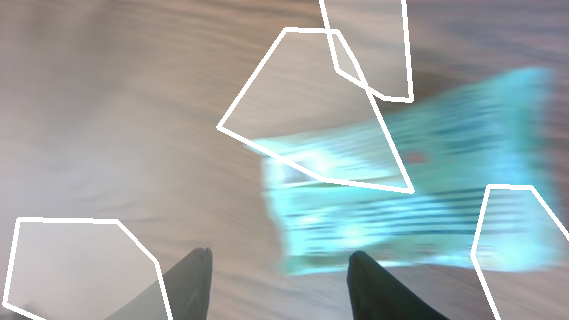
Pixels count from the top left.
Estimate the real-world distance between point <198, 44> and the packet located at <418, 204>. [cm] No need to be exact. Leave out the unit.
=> 16
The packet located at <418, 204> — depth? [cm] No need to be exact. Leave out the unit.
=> 14
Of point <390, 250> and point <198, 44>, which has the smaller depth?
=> point <390, 250>
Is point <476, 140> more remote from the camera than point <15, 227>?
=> no
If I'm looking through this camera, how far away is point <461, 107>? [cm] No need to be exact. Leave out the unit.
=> 13
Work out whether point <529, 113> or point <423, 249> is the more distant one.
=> point <423, 249>
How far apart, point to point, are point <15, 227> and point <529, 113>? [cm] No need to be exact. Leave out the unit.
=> 47
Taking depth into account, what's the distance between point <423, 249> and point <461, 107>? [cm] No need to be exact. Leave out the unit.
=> 7
